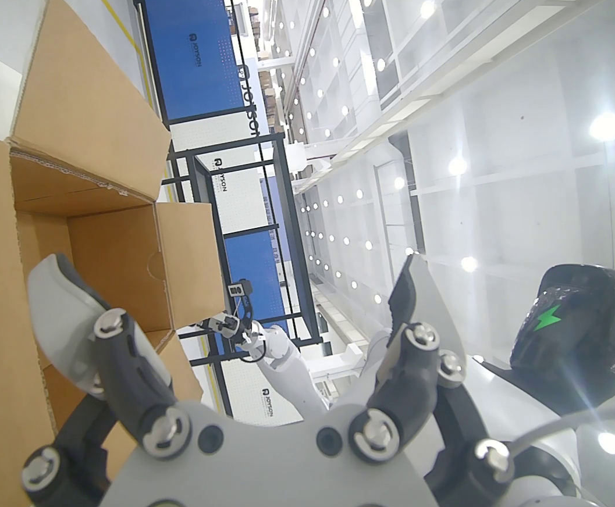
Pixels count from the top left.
Find the real distance, not the image one, between the spot at column 381, row 241 and the box located at column 106, row 246. I need it in m.
6.03 meters

need distance the spot at column 267, row 70 to the spot at column 451, row 88
I need it in m.
3.57 meters

which one is more distant the spot at column 267, row 70 or the box located at column 106, row 246
the spot at column 267, row 70

In terms of distance to the camera, which is greater: the spot at column 4, row 115 or the spot at column 451, row 88?
the spot at column 451, row 88

i need the depth for the spot at column 402, row 69
I need it in m.
4.70 meters

the depth at the spot at column 468, row 267? I need it in m.
4.70 meters

If you measured from the camera, would the spot at column 381, row 241 or the spot at column 542, row 217 be closer?
the spot at column 542, row 217

What distance is there between the spot at column 4, row 115 and the spot at column 468, row 267? I need it in m.
5.31 meters

